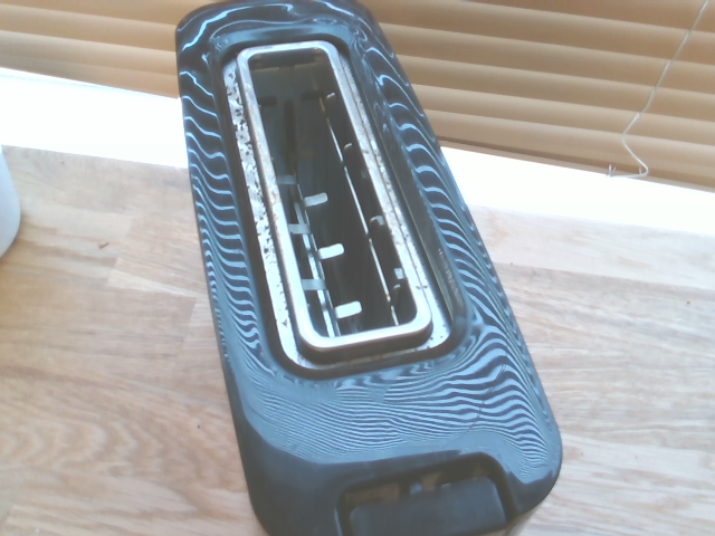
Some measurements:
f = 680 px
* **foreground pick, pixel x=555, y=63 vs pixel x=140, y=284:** pixel x=140, y=284
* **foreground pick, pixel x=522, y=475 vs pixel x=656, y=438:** pixel x=522, y=475
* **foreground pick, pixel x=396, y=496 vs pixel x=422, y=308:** pixel x=396, y=496
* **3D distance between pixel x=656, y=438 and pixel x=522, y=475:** 18.8 cm
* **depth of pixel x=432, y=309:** 19.2 cm
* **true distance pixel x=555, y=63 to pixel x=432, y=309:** 26.7 cm
